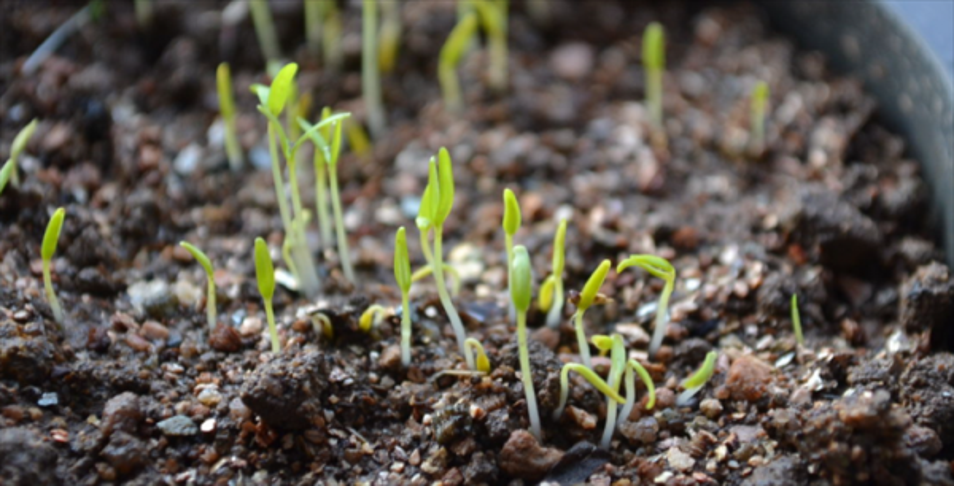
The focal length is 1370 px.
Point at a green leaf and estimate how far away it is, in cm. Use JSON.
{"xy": [444, 186], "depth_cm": 16.5}
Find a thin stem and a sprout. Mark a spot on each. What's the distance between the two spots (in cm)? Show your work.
Thin stem: at (527, 377), depth ≈ 16.8 cm
Sprout: at (436, 223), depth ≈ 16.8 cm
Gap across the image ≈ 2.2 cm
Depth gap = 16.8 − 16.8 = 0.0 cm
Total distance = √(gap across the image² + depth gap²) = √(2.2² + 0.0²) = 2.2 cm
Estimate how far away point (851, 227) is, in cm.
19.6
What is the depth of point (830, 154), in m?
0.218
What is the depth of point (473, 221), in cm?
21.4
